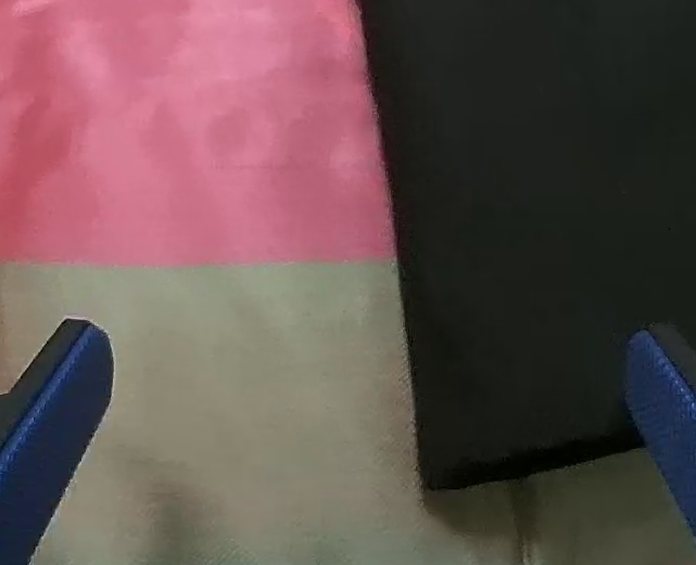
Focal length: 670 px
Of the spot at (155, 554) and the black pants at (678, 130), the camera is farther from the black pants at (678, 130).
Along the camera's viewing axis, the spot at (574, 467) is 16 cm out.
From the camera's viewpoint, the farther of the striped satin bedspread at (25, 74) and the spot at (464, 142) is the striped satin bedspread at (25, 74).
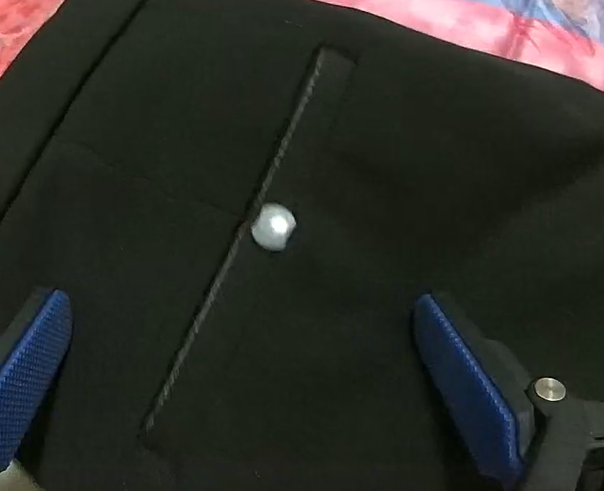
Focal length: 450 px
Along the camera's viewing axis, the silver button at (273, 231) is 11 cm out.
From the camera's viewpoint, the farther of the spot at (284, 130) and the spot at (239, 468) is the spot at (284, 130).
